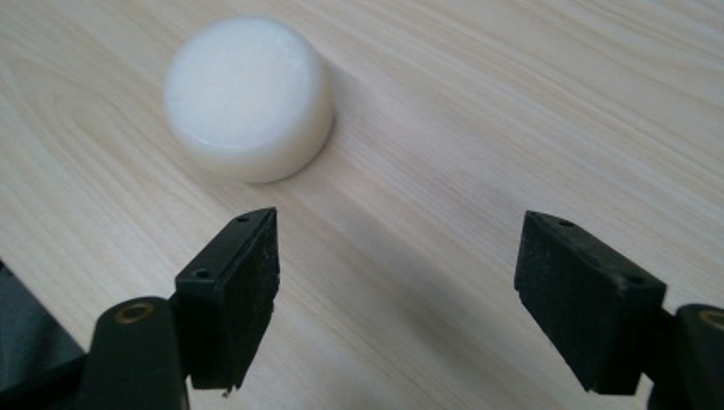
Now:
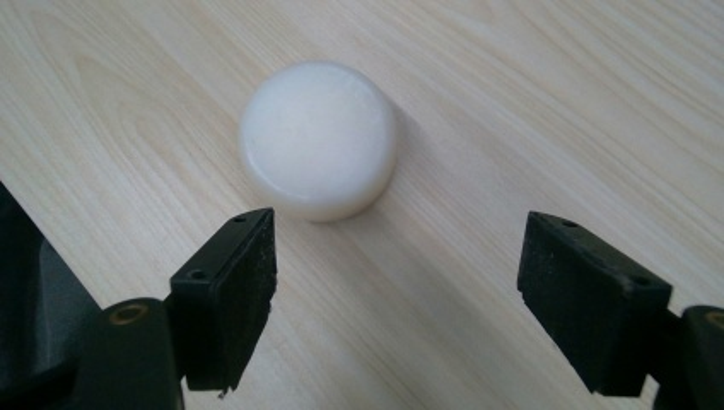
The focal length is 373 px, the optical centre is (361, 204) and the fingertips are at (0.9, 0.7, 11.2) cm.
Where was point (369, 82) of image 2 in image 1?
[291, 30]
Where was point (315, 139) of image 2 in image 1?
[237, 88]
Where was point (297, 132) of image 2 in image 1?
[220, 84]
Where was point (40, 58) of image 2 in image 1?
out of view
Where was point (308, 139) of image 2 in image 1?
[231, 89]
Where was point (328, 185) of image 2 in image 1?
[255, 131]
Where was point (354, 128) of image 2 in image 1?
[276, 74]
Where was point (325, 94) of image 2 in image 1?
[245, 45]
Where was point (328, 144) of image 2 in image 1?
[252, 92]
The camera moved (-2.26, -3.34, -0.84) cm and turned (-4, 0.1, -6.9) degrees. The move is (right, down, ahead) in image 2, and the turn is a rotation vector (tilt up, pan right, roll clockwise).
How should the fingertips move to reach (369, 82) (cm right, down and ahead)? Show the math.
In image 1: (291, 30)
Lens distortion: small
With the camera's turn undone = (291, 30) rotated by (4, -0.1, 6.9) degrees = (312, -10)
Parallax in y = -10 − 82 = -92 px
Pixels from centre = -10 − 204 = -214 px
Depth = (focal length × move down − pixels from centre × move ahead) ÷ parallax = (373 × (-3.34) − (-214) × (-0.84)) ÷ (-92) = (-1245.82 − 179.76) ÷ (-92) = -1425.58 ÷ (-92) = 15.5 cm
Right of the camera = (x − centre x) × depth ÷ focal length = (369 − 361) × 15.5 ÷ 373 = 0.3 cm
Down from the camera = (y − centre y) × depth ÷ focal length = (82 − 204) × 15.5 ÷ 373 = -5.1 cm
From the fingertips = (right, down, depth) − fingertips = (0.3, -5.1, 15.5) − (0.9, 0.7, 11.2) = (-0.6, -5.8, 4.3) cm
Between the fingers? no
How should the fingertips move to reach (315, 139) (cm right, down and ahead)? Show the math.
In image 1: (237, 88)
Lens distortion: small
With the camera's turn undone = (237, 88) rotated by (4, -0.1, 6.9) degrees = (250, 44)
Parallax in y = 44 − 139 = -95 px
Pixels from centre = 44 − 204 = -160 px
Depth = (focal length × move down − pixels from centre × move ahead) ÷ parallax = (373 × (-3.34) − (-160) × (-0.84)) ÷ (-95) = (-1245.82 − 134.4) ÷ (-95) = -1380.22 ÷ (-95) = 14.5 cm
Right of the camera = (x − centre x) × depth ÷ focal length = (315 − 361) × 14.5 ÷ 373 = -1.8 cm
Down from the camera = (y − centre y) × depth ÷ focal length = (139 − 204) × 14.5 ÷ 373 = -2.5 cm
From the fingertips = (right, down, depth) − fingertips = (-1.8, -2.5, 14.5) − (0.9, 0.7, 11.2) = (-2.7, -3.2, 3.3) cm
Between the fingers? no
